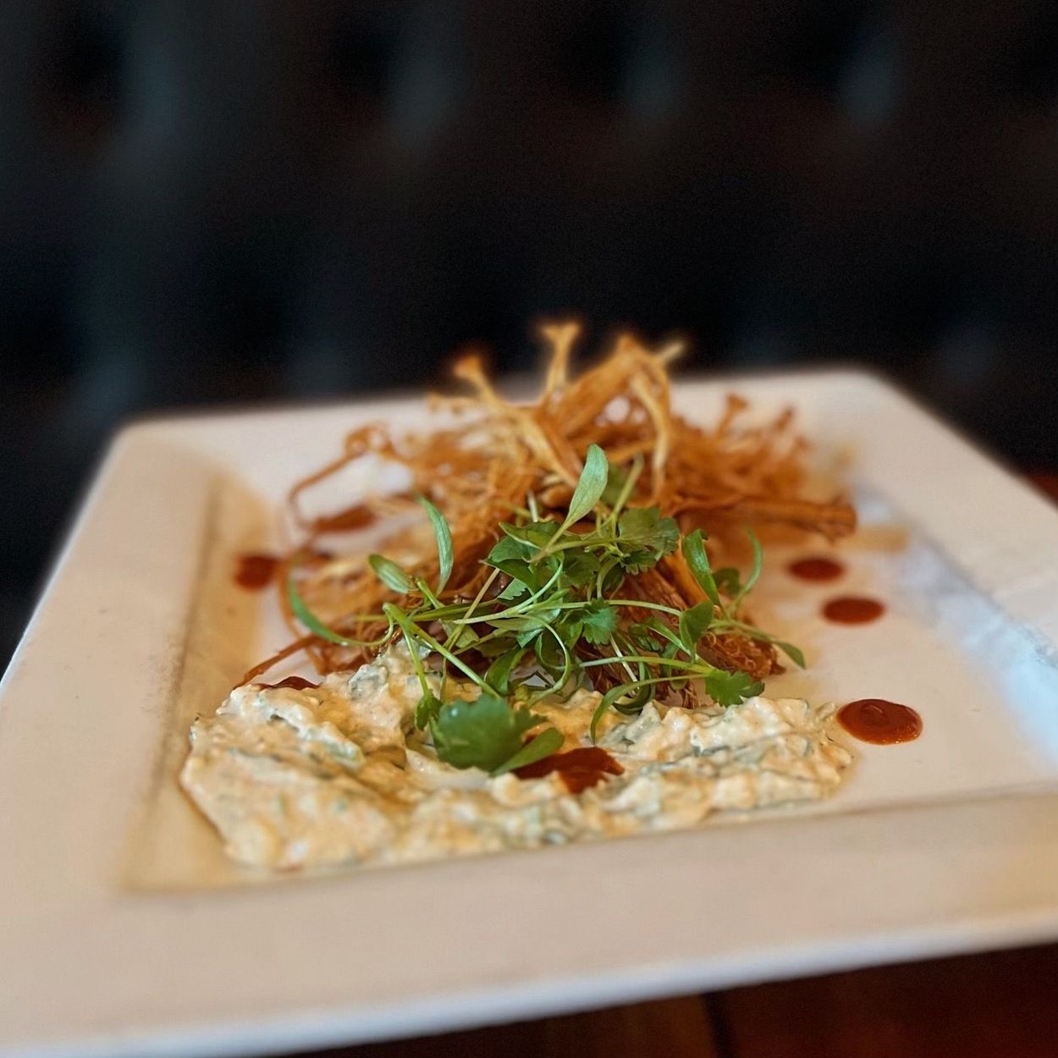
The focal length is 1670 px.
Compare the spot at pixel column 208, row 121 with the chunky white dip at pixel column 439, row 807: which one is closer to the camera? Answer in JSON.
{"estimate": "chunky white dip at pixel column 439, row 807"}
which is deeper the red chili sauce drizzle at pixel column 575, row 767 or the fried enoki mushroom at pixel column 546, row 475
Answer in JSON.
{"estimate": "fried enoki mushroom"}
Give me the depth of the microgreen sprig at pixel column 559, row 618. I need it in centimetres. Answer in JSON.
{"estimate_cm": 34.5}
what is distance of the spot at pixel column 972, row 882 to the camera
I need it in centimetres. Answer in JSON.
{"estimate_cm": 28.1}
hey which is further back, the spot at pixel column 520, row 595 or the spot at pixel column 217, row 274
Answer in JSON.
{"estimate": "spot at pixel column 217, row 274"}
